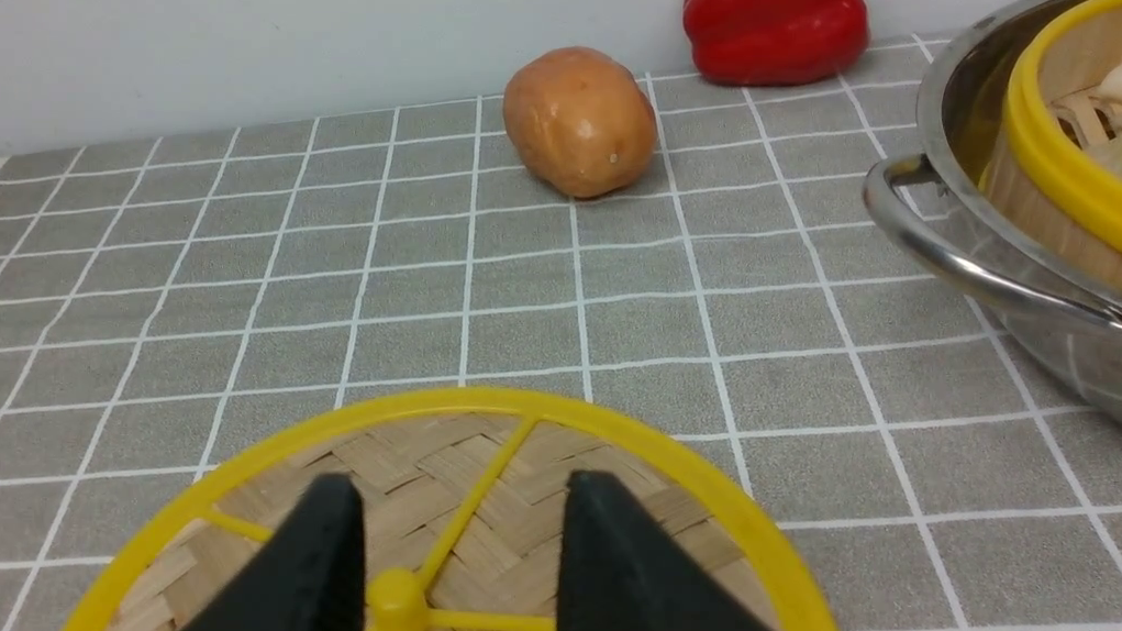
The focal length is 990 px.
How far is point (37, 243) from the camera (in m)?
0.499
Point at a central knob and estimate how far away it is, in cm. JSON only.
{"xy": [395, 589], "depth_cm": 25.4}
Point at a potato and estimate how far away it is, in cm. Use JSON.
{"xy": [580, 117], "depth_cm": 42.5}
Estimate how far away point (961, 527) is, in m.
0.290
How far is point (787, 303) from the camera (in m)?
0.377
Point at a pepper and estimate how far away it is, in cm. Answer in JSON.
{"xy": [775, 7], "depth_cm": 47.6}
